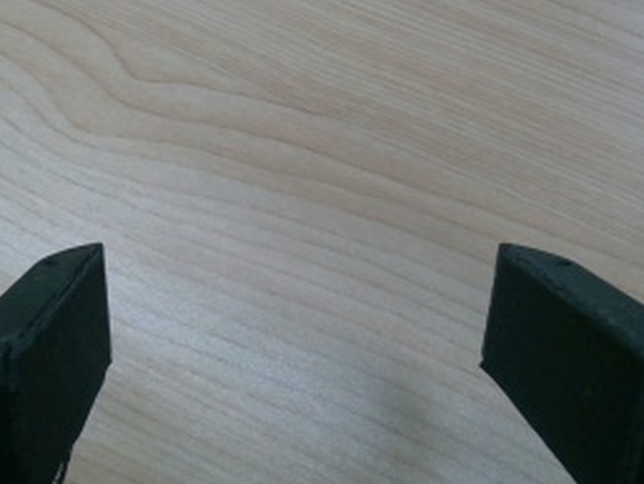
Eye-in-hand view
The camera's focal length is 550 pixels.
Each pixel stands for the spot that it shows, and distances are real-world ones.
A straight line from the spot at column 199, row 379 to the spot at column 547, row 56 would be 15 centimetres long.
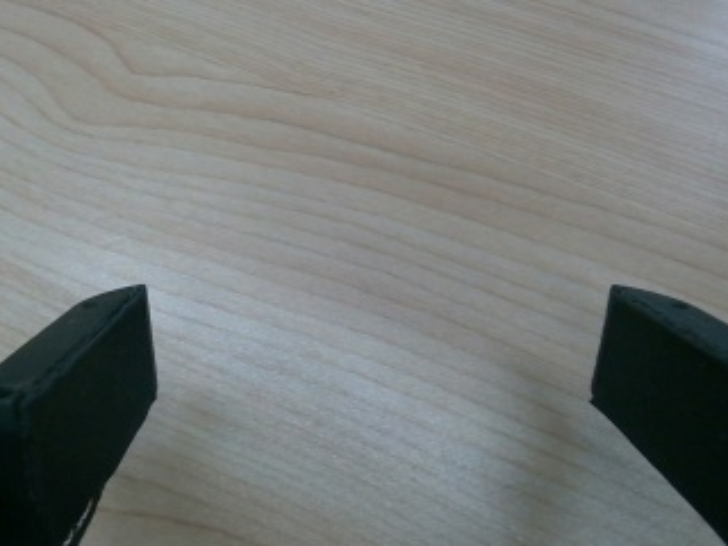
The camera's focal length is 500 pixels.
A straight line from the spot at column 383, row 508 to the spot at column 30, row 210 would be 12 centimetres long.
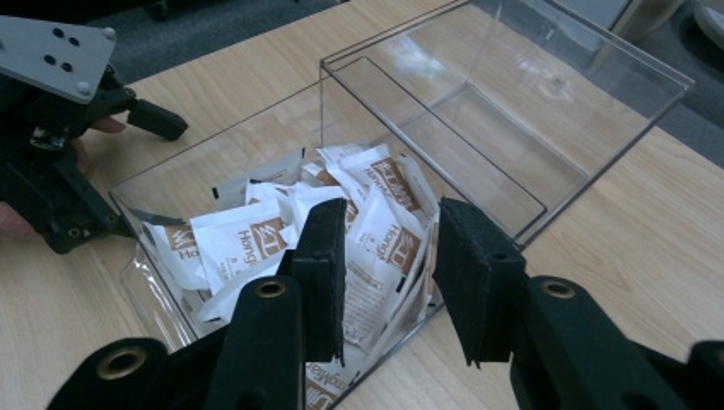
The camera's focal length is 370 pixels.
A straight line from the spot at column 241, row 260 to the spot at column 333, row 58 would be 13 centimetres long.
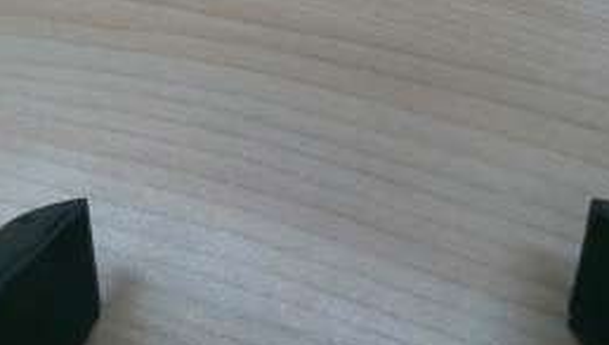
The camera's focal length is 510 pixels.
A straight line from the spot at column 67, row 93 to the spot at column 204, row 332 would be 7 centimetres long.
